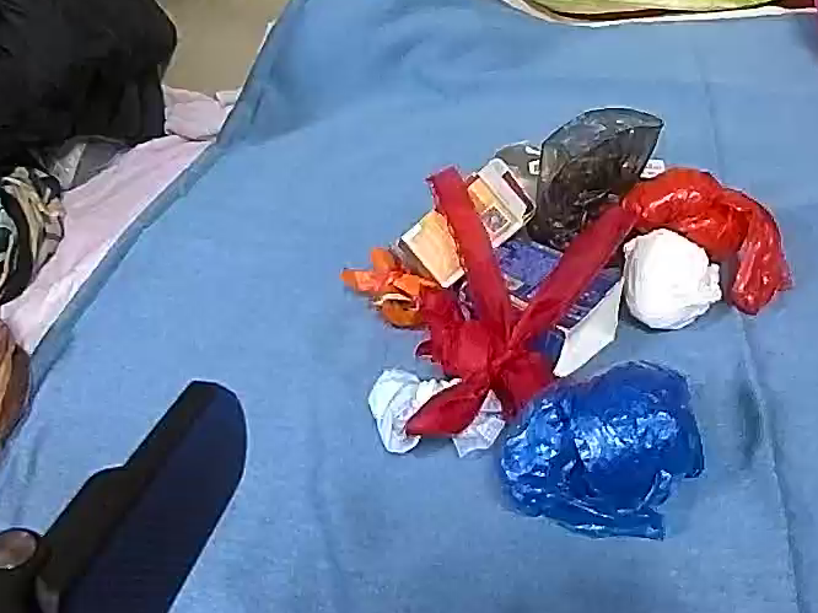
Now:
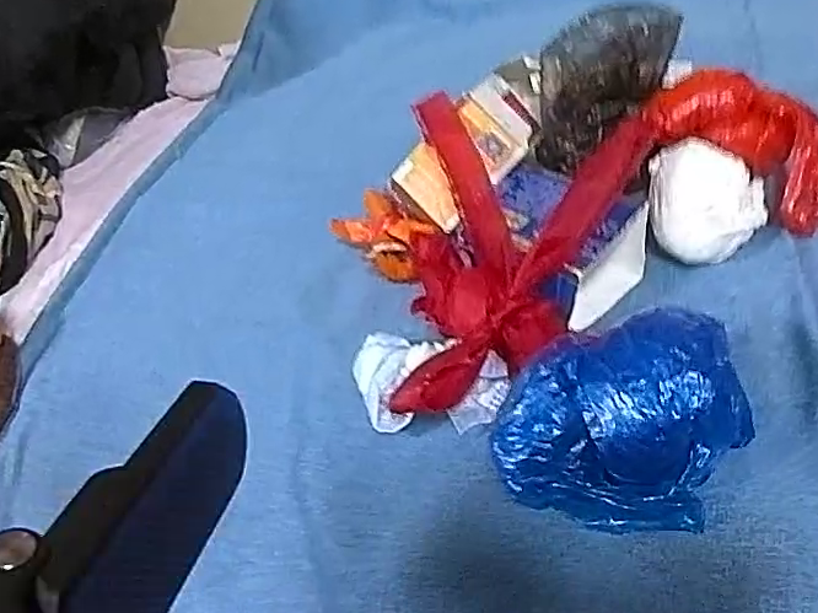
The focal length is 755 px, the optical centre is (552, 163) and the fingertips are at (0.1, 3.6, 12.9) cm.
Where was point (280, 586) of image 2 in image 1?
[296, 581]
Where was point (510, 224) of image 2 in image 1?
[508, 286]
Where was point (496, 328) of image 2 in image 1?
[496, 372]
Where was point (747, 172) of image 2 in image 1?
[707, 258]
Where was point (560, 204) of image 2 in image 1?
[552, 273]
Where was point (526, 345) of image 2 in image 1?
[521, 387]
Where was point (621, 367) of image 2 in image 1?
[606, 405]
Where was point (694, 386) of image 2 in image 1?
[663, 423]
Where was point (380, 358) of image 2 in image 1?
[394, 390]
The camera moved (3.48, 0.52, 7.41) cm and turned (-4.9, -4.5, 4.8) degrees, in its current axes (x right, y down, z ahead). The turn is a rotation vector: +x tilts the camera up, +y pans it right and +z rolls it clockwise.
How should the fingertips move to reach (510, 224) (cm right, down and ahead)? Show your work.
Same point in image 1: (508, 286)
Lens distortion: small
Corrected for the turn = (508, 286) rotated by (4.9, 4.5, -4.8) degrees = (575, 221)
Parallax in x = 575 − 510 = 65 px
Pixels from centre = 575 − 552 = 23 px
Depth = (focal length × move right − pixels from centre × move ahead) ÷ parallax = (755 × 3.48 − 23 × 7.41) ÷ 65 = (2627.4 − 170.43) ÷ 65 = 2456.97 ÷ 65 = 37.8 cm
Right of the camera = (x − centre x) × depth ÷ focal length = (510 − 552) × 37.8 ÷ 755 = -2.1 cm
Down from the camera = (y − centre y) × depth ÷ focal length = (224 − 163) × 37.8 ÷ 755 = 3.1 cm
From the fingertips = (right, down, depth) − fingertips = (-2.1, 3.1, 37.8) − (0.1, 3.6, 12.9) = (-2.2, -0.5, 24.9) cm
Between the fingers? no
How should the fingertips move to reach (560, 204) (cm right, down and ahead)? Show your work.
Same point in image 1: (552, 273)
Lens distortion: small
Corrected for the turn = (552, 273) rotated by (4.9, 4.5, -4.8) degrees = (618, 205)
Parallax in x = 618 − 560 = 58 px
Pixels from centre = 618 − 552 = 66 px
Depth = (focal length × move right − pixels from centre × move ahead) ÷ parallax = (755 × 3.48 − 66 × 7.41) ÷ 58 = (2627.4 − 489.06) ÷ 58 = 2138.34 ÷ 58 = 36.9 cm
Right of the camera = (x − centre x) × depth ÷ focal length = (560 − 552) × 36.9 ÷ 755 = 0.4 cm
Down from the camera = (y − centre y) × depth ÷ focal length = (204 − 163) × 36.9 ÷ 755 = 2.0 cm
From the fingertips = (right, down, depth) − fingertips = (0.4, 2.0, 36.9) − (0.1, 3.6, 12.9) = (0.3, -1.6, 24.0) cm
Between the fingers? no
